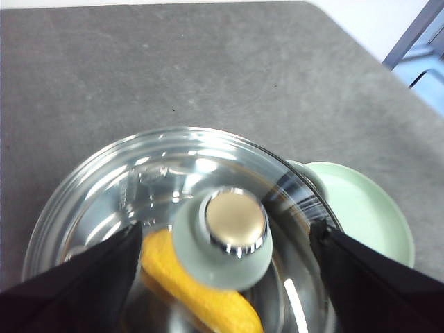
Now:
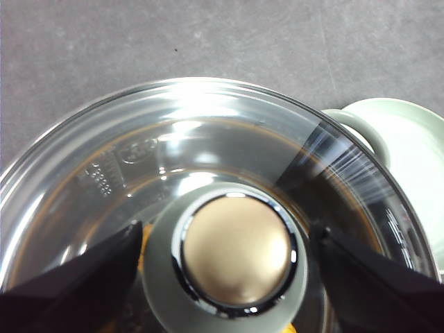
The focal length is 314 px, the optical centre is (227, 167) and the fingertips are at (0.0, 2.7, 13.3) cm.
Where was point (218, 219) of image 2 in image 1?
[225, 203]
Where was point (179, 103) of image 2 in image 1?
[188, 145]
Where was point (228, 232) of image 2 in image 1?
[230, 209]
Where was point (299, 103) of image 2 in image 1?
[271, 153]
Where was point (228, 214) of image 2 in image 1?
[230, 201]
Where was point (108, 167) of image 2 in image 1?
[130, 184]
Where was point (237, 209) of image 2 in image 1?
[235, 199]
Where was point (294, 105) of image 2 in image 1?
[267, 154]
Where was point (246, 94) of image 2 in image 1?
[234, 143]
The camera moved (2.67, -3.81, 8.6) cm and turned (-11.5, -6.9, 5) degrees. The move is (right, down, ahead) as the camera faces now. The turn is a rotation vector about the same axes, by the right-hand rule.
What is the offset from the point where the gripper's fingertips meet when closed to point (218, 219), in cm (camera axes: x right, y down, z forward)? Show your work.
Same point in image 1: (225, 203)
Lens distortion: small
Corrected for the turn = (225, 203) rotated by (11.5, 6.9, -5) degrees = (263, 138)
Disparity in y = 138 - 219 = -81 px
Pixels from centre = 138 - 167 = -29 px
Depth = (focal length * move down - pixels from centre * move ahead) / disparity = (314 * (-3.81) - (-29) * 8.6) / (-81) = (-1196.34 - (-249.4)) / (-81) = -946.94 / (-81) = 11.7 cm
Right of the camera = (x - centre x) * depth / focal length = (218 - 227) * 11.7 / 314 = -0.3 cm
Down from the camera = (y - centre y) * depth / focal length = (219 - 167) * 11.7 / 314 = 1.9 cm
From the fingertips = (right, down, depth) - fingertips = (-0.3, 1.9, 11.7) - (0.0, 2.7, 13.3) = (-0.3, -0.8, -1.6) cm
Would the fingertips close on that exact spot? maybe
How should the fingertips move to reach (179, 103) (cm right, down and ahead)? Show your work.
Same point in image 1: (188, 145)
Lens distortion: small
Corrected for the turn = (188, 145) rotated by (11.5, 6.9, -5) degrees = (221, 82)
Disparity in x = 221 - 179 = 42 px
Pixels from centre = 221 - 227 = -6 px
Depth = (focal length * move right - pixels from centre * move ahead) / disparity = (314 * 2.67 - (-6) * 8.6) / 42 = (838.38 - (-51.6)) / 42 = 889.98 / 42 = 21.2 cm
Right of the camera = (x - centre x) * depth / focal length = (179 - 227) * 21.2 / 314 = -3.2 cm
Down from the camera = (y - centre y) * depth / focal length = (103 - 167) * 21.2 / 314 = -4.3 cm
From the fingertips = (right, down, depth) - fingertips = (-3.2, -4.3, 21.2) - (0.0, 2.7, 13.3) = (-3.2, -7.0, 7.9) cm
Would the fingertips close on that exact spot? no
